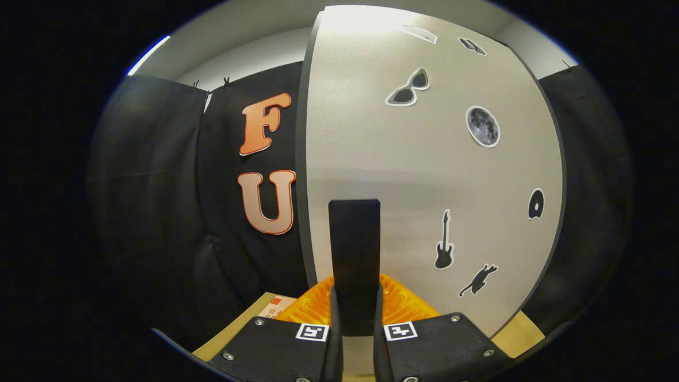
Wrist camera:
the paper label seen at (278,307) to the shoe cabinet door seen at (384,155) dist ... 62.2 cm
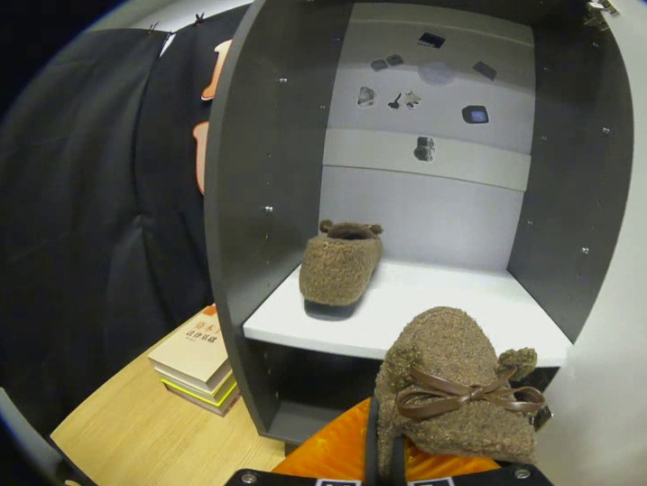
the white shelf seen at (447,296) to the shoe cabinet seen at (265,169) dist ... 26.4 cm
